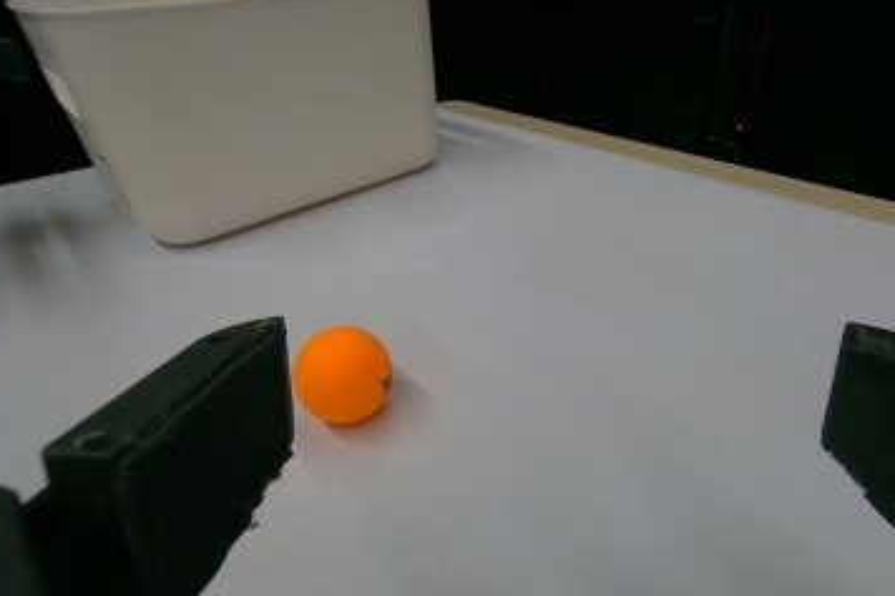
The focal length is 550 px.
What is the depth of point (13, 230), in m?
0.419
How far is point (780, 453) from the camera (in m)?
0.200
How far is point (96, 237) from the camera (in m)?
0.401
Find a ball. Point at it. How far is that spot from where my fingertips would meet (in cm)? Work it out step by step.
Where the fingertips would meet: pixel (545, 326), depth ≈ 11.2 cm
Ball: pixel (343, 373), depth ≈ 21.2 cm
Forward = object depth - fingertip depth = 21.2 - 11.2 = 10.0 cm
Right of the fingertips ≈ -7.0 cm
Down from the fingertips ≈ 2.4 cm
Straight-line distance = √(forward² + right² + down²) = √(10.0² + (-7.0)² + 2.4²) = 12.4 cm
